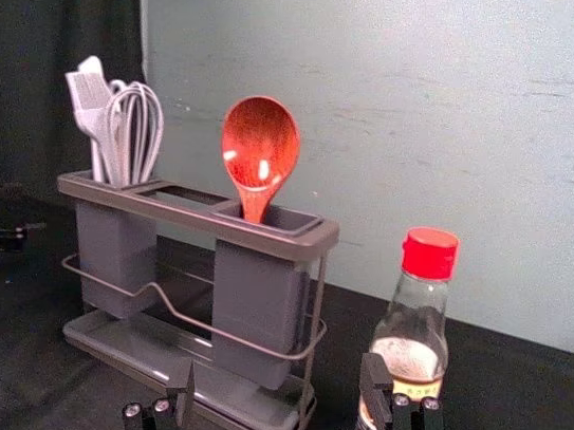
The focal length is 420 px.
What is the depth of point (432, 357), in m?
0.24
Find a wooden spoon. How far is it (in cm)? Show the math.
Position in the image: (260, 134)
Opposite edges: (223, 159), (296, 159)
Size in the image = 296 - 223 = 73 px
Physical size: about 5.4 cm
Distance = focal length * physical size / size in the image = 420 * 5.4 / 73 = 31.1 cm
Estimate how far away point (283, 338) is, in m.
0.27
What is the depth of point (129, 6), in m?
0.90
